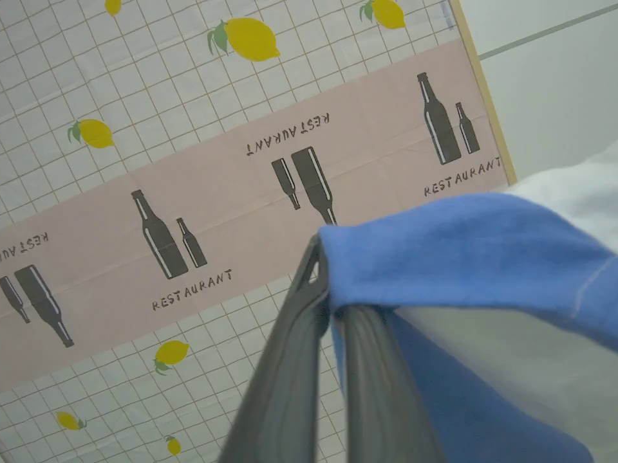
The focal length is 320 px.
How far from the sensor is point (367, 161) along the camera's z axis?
0.613 meters

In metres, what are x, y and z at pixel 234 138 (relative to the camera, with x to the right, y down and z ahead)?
(-0.142, -0.179, 0.598)

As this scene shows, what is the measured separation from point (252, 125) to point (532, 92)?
0.727 metres

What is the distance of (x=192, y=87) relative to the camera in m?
0.582

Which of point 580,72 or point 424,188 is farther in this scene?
point 580,72

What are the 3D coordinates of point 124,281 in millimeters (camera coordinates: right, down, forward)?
(-367, 99, 634)

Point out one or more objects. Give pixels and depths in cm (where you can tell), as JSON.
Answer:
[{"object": "sheet", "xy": [102, 129], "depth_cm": 58.8}, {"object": "garment", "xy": [488, 257]}]

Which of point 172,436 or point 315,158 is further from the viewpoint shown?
point 172,436

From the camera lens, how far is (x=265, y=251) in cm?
63.3

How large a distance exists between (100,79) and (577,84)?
1.115m

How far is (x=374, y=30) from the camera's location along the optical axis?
1.895ft

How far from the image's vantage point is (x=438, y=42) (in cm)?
58.4

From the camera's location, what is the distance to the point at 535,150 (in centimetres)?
78.6

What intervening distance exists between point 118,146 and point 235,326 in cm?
42.0

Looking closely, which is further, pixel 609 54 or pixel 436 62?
pixel 609 54

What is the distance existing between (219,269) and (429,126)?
50.8 cm

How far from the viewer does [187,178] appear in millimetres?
606

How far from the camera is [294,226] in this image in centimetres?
62.7
